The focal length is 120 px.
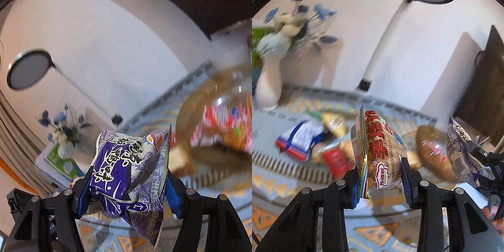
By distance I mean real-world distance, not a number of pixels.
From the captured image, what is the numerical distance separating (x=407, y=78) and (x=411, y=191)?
40.2cm

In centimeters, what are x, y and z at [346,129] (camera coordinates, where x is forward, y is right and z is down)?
(29.5, -7.9, 0.8)

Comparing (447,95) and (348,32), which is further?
(447,95)

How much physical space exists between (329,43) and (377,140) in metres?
0.336

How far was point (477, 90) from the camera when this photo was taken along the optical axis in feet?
1.197

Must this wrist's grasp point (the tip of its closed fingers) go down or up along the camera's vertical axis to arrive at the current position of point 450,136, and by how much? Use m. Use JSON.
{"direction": "up", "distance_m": 0.025}

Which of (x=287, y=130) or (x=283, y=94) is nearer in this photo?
(x=287, y=130)

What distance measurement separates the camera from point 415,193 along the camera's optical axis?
0.067m

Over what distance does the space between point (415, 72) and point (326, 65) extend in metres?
0.310

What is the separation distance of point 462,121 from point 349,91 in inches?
17.96

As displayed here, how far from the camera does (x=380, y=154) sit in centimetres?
9.6

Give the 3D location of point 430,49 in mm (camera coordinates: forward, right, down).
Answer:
(341, 190, -285)

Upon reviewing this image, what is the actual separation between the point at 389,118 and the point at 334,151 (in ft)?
0.771

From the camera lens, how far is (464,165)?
128 mm

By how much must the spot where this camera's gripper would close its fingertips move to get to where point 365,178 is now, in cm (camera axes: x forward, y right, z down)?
(-4.2, -1.5, 0.1)

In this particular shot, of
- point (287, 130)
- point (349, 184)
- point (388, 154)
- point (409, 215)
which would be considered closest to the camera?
point (349, 184)

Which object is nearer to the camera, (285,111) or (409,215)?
(409,215)

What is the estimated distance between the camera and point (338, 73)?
350 mm

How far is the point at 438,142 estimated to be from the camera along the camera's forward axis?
1.409 feet

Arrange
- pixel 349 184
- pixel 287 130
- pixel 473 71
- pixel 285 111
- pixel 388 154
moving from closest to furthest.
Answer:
pixel 349 184 < pixel 388 154 < pixel 287 130 < pixel 285 111 < pixel 473 71

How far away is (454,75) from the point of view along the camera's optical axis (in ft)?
1.336

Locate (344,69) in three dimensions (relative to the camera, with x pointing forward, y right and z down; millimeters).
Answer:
(345, -110, -185)

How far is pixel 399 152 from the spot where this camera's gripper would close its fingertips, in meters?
0.028

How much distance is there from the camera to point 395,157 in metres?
0.105

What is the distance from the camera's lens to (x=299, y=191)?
5.63 inches

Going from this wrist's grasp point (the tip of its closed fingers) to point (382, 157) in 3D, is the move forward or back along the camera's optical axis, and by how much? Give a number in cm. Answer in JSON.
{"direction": "back", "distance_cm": 3.3}

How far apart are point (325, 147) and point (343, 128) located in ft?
0.181
